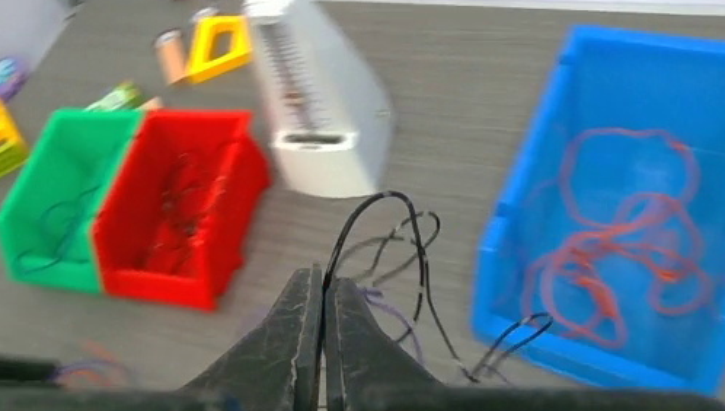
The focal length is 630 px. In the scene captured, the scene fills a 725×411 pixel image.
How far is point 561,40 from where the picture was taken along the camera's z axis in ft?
2.062

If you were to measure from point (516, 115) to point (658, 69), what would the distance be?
14.4 centimetres

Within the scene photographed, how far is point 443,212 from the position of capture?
562mm

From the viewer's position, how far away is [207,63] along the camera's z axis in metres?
0.740

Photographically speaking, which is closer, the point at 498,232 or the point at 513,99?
the point at 498,232

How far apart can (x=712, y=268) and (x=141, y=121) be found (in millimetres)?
511

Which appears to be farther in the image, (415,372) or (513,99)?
(513,99)

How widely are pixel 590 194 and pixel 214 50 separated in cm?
46.8

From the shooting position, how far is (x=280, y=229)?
599 mm

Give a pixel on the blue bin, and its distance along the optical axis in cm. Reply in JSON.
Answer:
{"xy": [661, 175], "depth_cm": 52.4}

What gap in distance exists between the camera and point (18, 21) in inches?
35.13

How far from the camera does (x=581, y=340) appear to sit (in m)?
0.471

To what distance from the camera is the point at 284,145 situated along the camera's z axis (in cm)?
56.7

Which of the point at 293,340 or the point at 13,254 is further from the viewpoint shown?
the point at 13,254

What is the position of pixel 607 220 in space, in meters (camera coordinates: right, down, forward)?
(0.196, 0.012, 0.514)

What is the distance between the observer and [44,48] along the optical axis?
3.080 feet

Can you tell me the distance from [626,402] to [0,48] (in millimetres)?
1021

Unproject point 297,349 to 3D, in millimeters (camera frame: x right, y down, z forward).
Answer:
(-10, 22, 95)

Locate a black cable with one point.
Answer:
[399,226]
